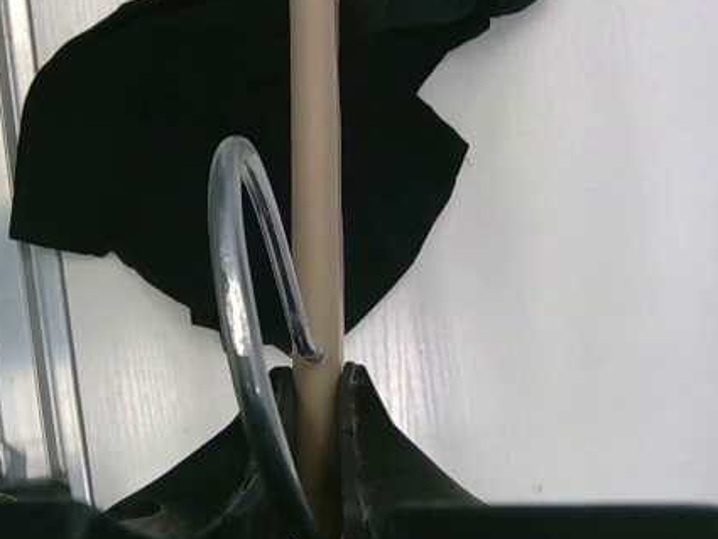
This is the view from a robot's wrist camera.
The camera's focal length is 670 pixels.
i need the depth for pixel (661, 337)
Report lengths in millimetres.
377 millimetres
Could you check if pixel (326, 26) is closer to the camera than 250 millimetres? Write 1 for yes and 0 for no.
1
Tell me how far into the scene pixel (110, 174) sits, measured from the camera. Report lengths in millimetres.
330 millimetres
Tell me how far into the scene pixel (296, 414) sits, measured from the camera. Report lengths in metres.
0.110 metres
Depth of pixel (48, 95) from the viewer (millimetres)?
323 millimetres
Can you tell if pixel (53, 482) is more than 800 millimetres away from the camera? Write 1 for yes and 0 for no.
0
